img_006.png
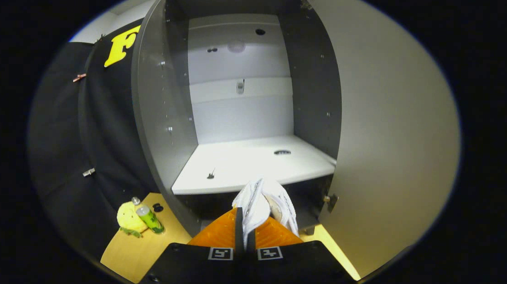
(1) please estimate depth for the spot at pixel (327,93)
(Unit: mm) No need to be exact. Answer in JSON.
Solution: {"estimate_mm": 293}
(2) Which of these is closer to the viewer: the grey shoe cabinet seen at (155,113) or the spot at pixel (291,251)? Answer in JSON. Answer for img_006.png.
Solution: {"estimate": "spot at pixel (291,251)"}
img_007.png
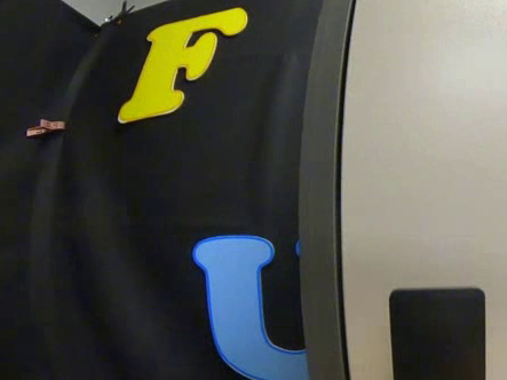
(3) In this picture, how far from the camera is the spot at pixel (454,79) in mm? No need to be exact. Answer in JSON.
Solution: {"estimate_mm": 146}
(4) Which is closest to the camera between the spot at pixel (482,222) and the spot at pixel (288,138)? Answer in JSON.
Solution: {"estimate": "spot at pixel (482,222)"}
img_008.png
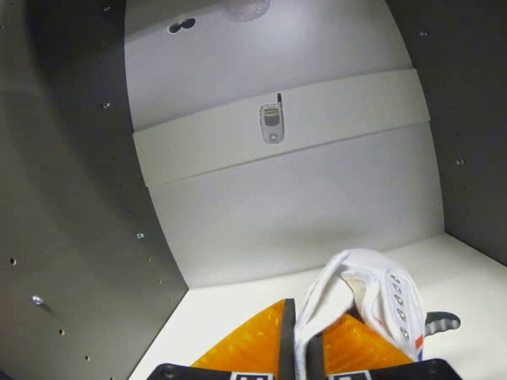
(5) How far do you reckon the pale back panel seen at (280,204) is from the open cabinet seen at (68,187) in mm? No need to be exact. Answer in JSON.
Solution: {"estimate_mm": 218}
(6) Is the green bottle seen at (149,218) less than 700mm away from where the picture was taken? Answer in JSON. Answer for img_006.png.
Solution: {"estimate": true}
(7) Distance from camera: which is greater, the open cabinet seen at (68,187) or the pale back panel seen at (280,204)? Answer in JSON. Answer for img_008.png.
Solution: {"estimate": "pale back panel"}
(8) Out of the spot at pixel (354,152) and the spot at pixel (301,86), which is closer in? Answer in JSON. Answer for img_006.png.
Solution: {"estimate": "spot at pixel (354,152)"}
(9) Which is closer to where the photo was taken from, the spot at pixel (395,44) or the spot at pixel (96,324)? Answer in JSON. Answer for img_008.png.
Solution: {"estimate": "spot at pixel (96,324)"}
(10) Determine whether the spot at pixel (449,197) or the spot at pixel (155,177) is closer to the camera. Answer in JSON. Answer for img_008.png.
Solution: {"estimate": "spot at pixel (449,197)"}
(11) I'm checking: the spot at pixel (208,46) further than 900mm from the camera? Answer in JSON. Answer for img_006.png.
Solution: {"estimate": false}
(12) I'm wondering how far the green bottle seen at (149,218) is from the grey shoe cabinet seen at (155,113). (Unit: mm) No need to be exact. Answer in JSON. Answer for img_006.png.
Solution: {"estimate_mm": 411}
